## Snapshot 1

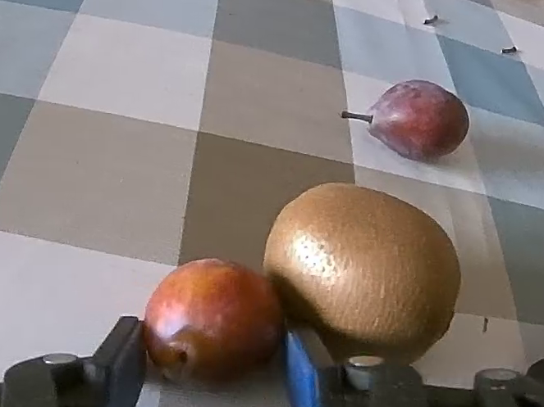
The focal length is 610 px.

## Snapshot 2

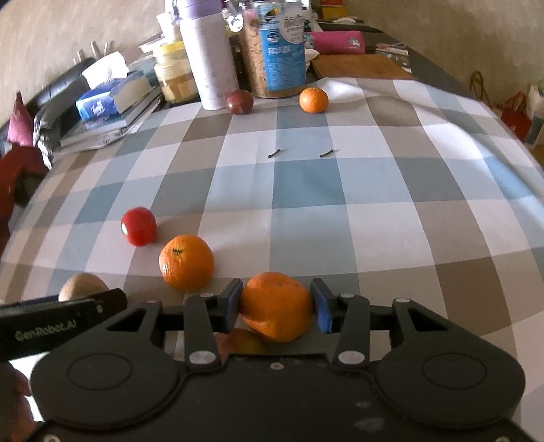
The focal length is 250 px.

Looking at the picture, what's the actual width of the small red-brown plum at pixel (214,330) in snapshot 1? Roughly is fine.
Approximately 4 centimeters.
